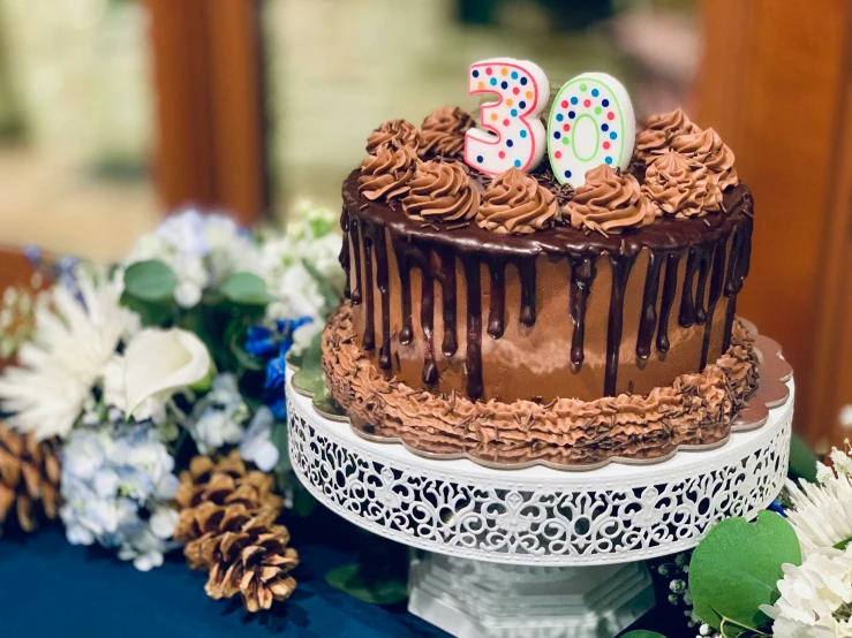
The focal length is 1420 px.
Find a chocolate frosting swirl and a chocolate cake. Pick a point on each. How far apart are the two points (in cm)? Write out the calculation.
Chocolate frosting swirl: pixel (609, 203), depth ≈ 71.9 cm
Chocolate cake: pixel (544, 298), depth ≈ 71.7 cm
Offset across the image ≈ 5.9 cm
Depth offset = 71.9 - 71.7 = 0.2 cm
Straight-line distance = sqrt(offset across the image^2 + depth offset^2) = sqrt(5.9^2 + 0.2^2) = 5.9 cm
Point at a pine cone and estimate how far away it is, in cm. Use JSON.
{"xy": [227, 485], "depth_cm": 86.4}
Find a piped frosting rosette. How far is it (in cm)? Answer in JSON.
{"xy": [517, 205], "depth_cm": 71.9}
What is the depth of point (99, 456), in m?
0.866
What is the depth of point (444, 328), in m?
0.733
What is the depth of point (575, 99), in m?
0.769
